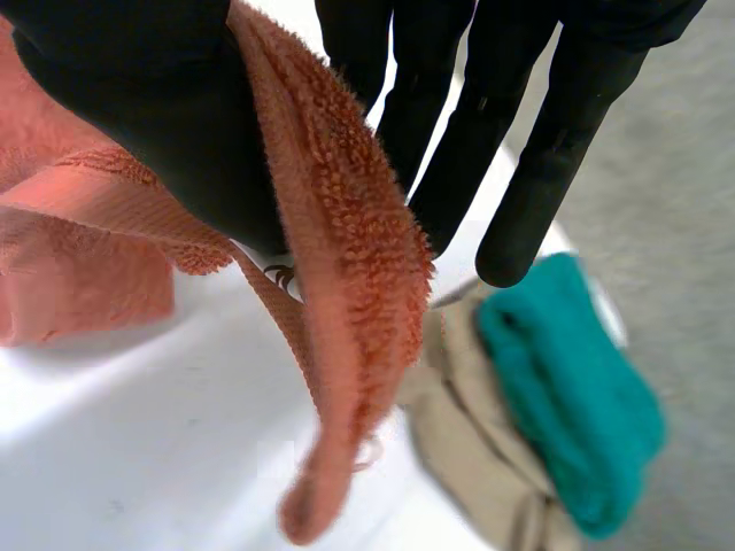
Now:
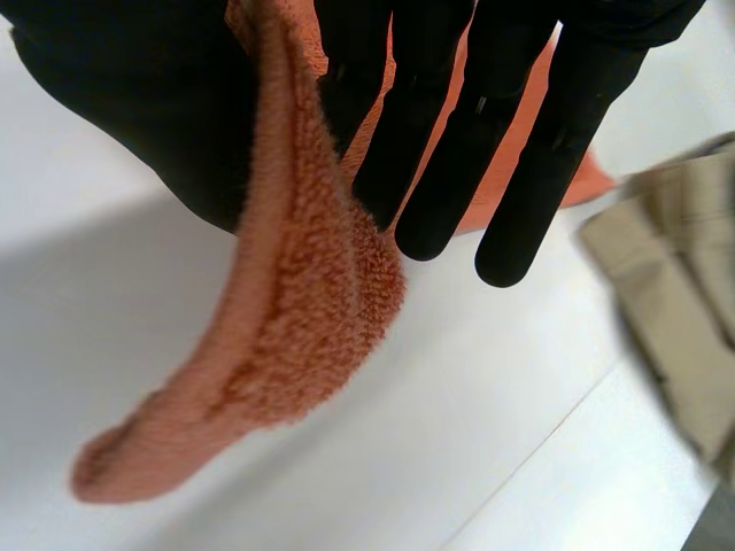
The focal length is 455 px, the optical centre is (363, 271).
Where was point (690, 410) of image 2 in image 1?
[480, 514]
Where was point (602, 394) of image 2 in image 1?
[402, 514]
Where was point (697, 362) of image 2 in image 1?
[475, 472]
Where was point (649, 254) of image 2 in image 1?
[425, 384]
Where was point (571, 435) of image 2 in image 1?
out of view
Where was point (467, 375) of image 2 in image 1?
[260, 528]
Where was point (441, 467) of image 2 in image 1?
out of view
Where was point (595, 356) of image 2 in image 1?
[393, 480]
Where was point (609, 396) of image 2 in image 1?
[409, 515]
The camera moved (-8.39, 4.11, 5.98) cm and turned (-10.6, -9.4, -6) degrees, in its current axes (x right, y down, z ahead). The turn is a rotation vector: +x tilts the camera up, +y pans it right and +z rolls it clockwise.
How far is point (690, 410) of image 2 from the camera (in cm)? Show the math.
Match in image 1: (480, 514)
Lens distortion: small
Without the rotation = (480, 514) rotated by (10.6, 9.4, 6) degrees = (529, 438)
Parallax in x = 529 - 690 = -161 px
Pixels from centre = 529 - 363 = 166 px
Depth = (focal length * move right - pixels from centre * move ahead) / parallax = (455 * (-8.39) - 166 * 5.98) / (-161) = (-3817.45 - 992.68) / (-161) = -4810.13 / (-161) = 29.9 cm
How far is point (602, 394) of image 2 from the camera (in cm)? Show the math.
Match in image 1: (402, 514)
Lens distortion: small
Without the rotation = (402, 514) rotated by (10.6, 9.4, 6) degrees = (453, 425)
Parallax in x = 453 - 602 = -149 px
Pixels from centre = 453 - 363 = 90 px
Depth = (focal length * move right - pixels from centre * move ahead) / parallax = (455 * (-8.39) - 90 * 5.98) / (-149) = (-3817.45 - 538.2) / (-149) = -4355.65 / (-149) = 29.2 cm
